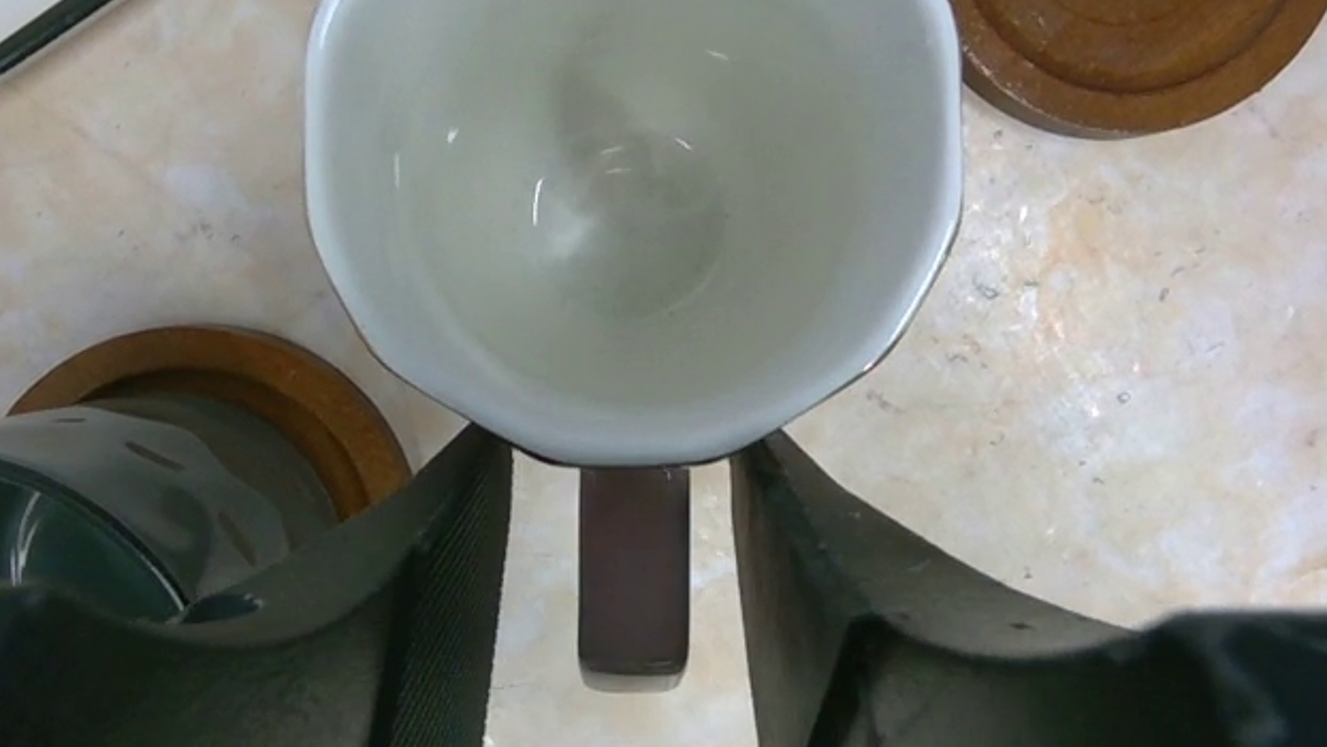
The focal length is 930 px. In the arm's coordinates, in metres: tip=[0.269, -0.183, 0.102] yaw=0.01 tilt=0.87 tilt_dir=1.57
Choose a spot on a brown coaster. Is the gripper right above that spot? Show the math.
Brown coaster: at (244, 368)
Spot straight below the gripper: (621, 433)
Gap right in the image ≈ -0.091 m
Gap up in the image ≈ 0.006 m
Image right, in the arm's axes = (cos(yaw), sin(yaw)) = (cos(0.01), sin(0.01)) = (1.000, 0.010)
Image up, in the arm's axes = (-sin(yaw), cos(yaw)) = (-0.010, 1.000)
Move = gap right × image right + gap up × image up = -0.091 × (1.000, 0.010) + 0.006 × (-0.010, 1.000) = (-0.091, 0.005) m
Target = tip + move = (0.269, -0.183) + (-0.091, 0.005) = (0.178, -0.178) m
Length of the move = √((-0.091)² + 0.005²) = 0.091 m
Lined up (within 0.02 m)? 0.091 ≥ 0.02, so no
